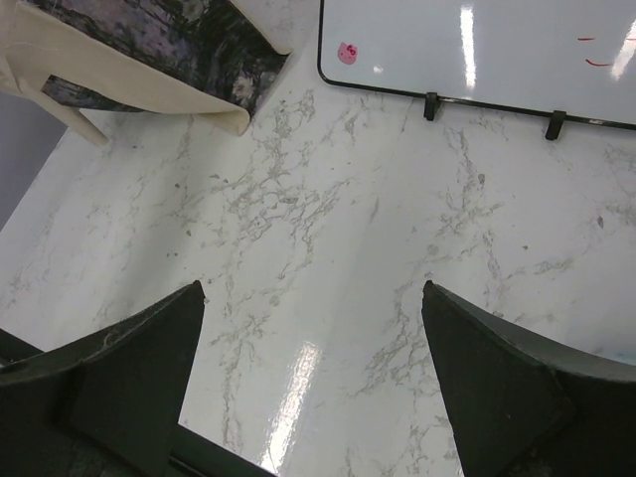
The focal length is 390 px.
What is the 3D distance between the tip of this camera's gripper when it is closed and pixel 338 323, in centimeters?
30.0

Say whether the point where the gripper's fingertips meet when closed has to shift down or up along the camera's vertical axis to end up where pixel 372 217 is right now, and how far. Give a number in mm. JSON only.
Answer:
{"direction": "up", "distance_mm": 48}

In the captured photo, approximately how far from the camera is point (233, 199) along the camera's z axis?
53.9 centimetres

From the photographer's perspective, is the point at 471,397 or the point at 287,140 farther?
the point at 287,140

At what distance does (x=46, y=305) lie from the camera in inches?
21.82

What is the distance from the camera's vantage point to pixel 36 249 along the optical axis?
0.601 meters

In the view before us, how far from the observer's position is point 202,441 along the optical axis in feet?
1.407

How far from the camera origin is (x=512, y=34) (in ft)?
1.393

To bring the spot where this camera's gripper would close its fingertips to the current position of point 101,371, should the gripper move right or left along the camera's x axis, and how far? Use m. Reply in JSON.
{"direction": "left", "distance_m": 0.044}

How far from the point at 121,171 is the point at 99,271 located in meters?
0.168

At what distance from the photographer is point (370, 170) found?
0.501 metres

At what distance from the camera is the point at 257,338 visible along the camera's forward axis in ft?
1.493

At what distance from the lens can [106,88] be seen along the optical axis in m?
0.479

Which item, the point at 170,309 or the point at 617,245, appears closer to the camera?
the point at 170,309

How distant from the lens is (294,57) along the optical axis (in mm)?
612

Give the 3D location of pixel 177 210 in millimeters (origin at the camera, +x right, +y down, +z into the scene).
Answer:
(-200, -42, 558)

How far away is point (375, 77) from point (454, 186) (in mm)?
183

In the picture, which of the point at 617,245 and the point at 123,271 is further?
the point at 123,271

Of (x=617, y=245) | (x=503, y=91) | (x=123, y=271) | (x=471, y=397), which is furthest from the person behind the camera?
(x=123, y=271)

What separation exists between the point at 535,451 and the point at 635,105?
475 millimetres

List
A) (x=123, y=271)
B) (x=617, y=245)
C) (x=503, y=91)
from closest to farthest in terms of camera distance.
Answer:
1. (x=617, y=245)
2. (x=503, y=91)
3. (x=123, y=271)

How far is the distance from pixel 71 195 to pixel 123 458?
25.72 inches

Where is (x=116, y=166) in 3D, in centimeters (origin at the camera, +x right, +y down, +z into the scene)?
(-32.2, -11.8, 62.4)

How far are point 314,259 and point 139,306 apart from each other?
0.801 ft

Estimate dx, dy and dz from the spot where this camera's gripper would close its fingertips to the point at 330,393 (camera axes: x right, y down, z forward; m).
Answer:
(0.017, 0.143, 0.263)

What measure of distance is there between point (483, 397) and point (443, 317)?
0.033 metres

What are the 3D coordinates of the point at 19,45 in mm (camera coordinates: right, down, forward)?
(-298, -195, 386)
